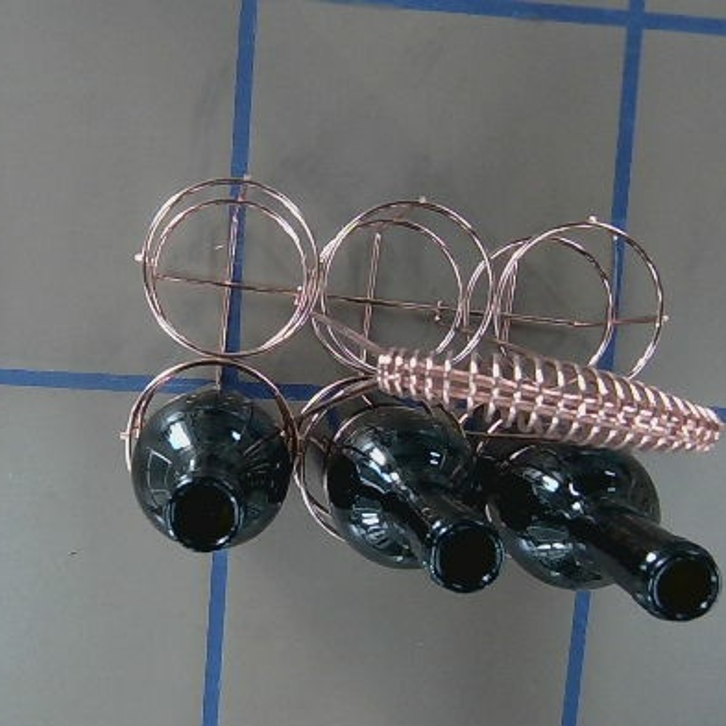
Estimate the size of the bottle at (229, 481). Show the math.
Actual size ≈ 7.1 cm
Endpoints: (144, 425), (277, 513)
Apparent size = √((277 − 144)² + (513 − 425)²) = 159 px
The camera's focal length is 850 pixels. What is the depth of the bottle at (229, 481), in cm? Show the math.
Distance from the camera = focal length × actual size ÷ apparent size = 850 × 7.1 ÷ 159 = 38.0 cm
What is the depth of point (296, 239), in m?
0.52
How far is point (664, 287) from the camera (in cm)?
54.1
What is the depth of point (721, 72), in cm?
52.8
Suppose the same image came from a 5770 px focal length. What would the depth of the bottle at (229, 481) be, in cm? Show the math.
Distance from the camera = focal length × actual size ÷ apparent size = 5770 × 7.1 ÷ 159 = 257.7 cm
